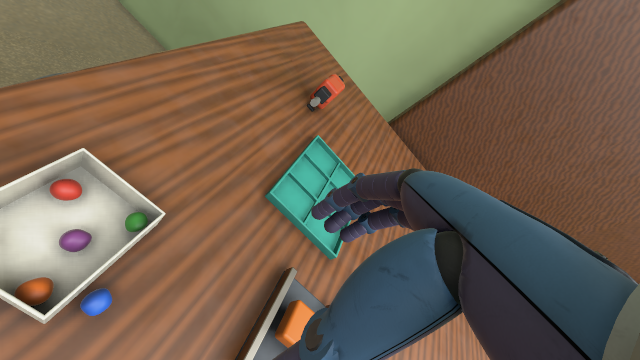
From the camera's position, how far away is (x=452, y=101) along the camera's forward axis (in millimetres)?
950

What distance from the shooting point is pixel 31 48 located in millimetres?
1015

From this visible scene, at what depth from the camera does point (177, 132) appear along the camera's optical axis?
408mm

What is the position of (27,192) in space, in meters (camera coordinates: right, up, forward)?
(-0.297, -0.013, 0.261)

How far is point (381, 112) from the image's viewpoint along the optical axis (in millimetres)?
1219

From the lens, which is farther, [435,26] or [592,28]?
[435,26]

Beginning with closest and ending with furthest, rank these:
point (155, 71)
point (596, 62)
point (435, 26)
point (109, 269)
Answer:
point (109, 269)
point (155, 71)
point (596, 62)
point (435, 26)

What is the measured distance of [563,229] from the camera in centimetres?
107.2

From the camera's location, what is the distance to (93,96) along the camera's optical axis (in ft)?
1.146

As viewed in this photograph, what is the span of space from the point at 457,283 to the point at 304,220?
0.425 meters

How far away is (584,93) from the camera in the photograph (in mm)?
806

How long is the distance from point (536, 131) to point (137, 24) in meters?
1.943

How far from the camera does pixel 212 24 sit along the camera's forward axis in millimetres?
1270

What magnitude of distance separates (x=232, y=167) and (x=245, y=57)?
31.5 centimetres

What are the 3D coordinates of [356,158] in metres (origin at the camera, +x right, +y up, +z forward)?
(0.106, 0.062, 0.747)

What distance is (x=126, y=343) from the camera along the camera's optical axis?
265mm

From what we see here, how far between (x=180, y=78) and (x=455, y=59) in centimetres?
98.9

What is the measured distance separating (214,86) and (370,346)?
53.2cm

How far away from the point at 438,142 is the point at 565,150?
16.24 inches

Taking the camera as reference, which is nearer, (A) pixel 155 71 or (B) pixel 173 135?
(B) pixel 173 135

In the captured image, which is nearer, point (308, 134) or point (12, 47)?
point (308, 134)

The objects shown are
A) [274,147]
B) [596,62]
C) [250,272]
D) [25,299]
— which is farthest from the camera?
[596,62]

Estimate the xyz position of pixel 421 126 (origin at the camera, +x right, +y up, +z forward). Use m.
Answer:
(0.411, 0.216, 1.041)
